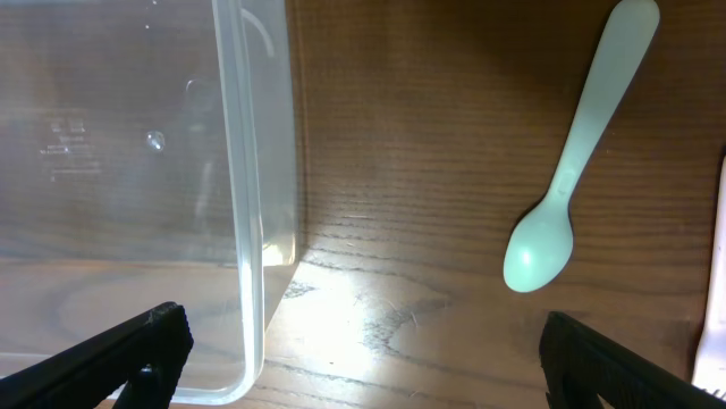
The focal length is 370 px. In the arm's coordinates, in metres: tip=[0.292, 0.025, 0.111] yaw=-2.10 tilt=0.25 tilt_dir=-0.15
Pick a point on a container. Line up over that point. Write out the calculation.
Container: at (148, 135)
Where the gripper would land: (380, 221)
Error right in the image ≈ -0.140 m
Error up in the image ≈ 0.049 m
Image right, in the arm's axes = (cos(yaw), sin(yaw)) = (cos(-2.10), sin(-2.10)) = (-0.505, -0.863)
Image up, in the arm's axes = (-sin(yaw), cos(yaw)) = (0.863, -0.505)
Move = error right × image right + error up × image up = -0.140 × (-0.505, -0.863) + 0.049 × (0.863, -0.505) = (0.113, 0.096) m
Goal = tip + move = (0.292, 0.025) + (0.113, 0.096) = (0.405, 0.121) m
Length of the move = √(0.113² + 0.096²) = 0.148 m
Lined up already (within 0.02 m)? 0.148 ≥ 0.02, so no
